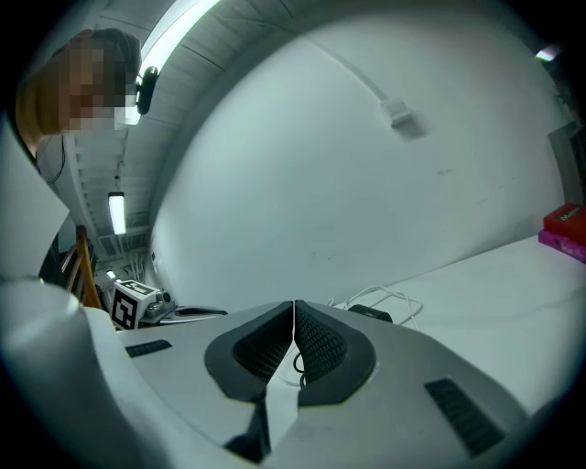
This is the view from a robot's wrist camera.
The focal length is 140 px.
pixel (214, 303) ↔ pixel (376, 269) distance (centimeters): 127
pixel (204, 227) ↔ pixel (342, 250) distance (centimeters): 96
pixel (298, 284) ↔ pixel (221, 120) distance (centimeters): 113
